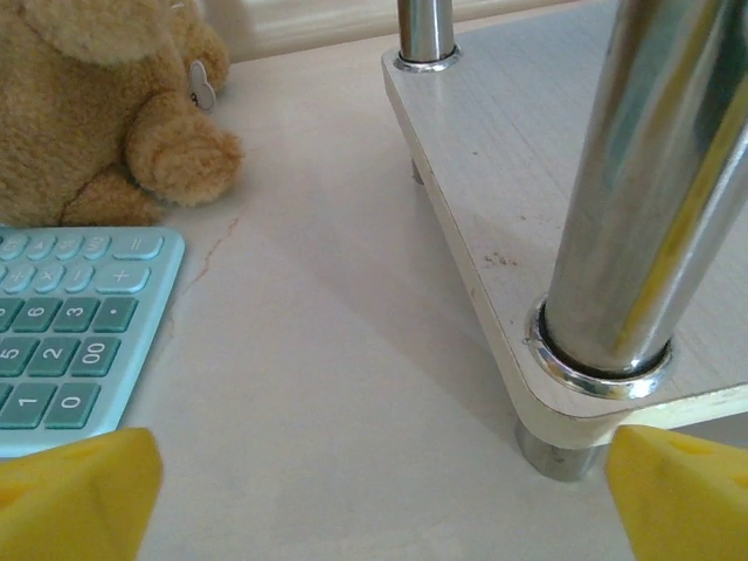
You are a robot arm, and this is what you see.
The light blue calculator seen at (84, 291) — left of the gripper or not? yep
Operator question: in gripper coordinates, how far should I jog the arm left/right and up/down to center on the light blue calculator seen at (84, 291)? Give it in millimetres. left: 137; down: 25
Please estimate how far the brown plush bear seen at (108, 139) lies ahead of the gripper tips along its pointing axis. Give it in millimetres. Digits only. 178
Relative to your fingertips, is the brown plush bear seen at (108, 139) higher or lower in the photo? higher
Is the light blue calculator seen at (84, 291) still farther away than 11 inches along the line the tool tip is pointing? nope
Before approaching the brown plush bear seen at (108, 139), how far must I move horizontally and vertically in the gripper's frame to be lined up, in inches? left: 5.6; up: 1.4
